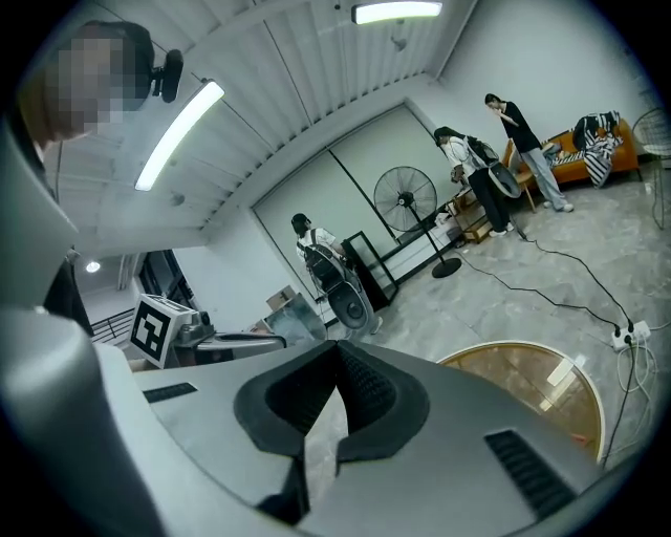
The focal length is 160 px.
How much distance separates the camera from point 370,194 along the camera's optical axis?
249.1 cm

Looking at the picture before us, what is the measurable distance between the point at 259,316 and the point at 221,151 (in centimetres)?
281.7

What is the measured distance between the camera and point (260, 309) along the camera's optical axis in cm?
281.7

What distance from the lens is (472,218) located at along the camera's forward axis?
1874 mm

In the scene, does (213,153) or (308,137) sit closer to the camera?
(213,153)

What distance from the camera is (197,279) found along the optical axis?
2.91 meters

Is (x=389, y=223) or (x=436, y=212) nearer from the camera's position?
(x=389, y=223)

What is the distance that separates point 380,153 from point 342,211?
1229 mm

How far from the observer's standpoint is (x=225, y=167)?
184.1cm

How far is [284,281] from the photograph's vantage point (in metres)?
2.69

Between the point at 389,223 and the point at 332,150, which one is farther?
the point at 332,150

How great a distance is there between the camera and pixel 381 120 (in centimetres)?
225.7

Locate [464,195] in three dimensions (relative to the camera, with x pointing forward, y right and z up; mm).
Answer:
(1886, 1905, 1007)

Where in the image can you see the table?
[524,382]

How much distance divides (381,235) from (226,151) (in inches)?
103.03

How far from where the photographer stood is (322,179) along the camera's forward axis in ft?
8.30

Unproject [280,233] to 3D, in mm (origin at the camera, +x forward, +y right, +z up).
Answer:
(2752, -1027, 538)

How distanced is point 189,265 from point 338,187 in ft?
12.20
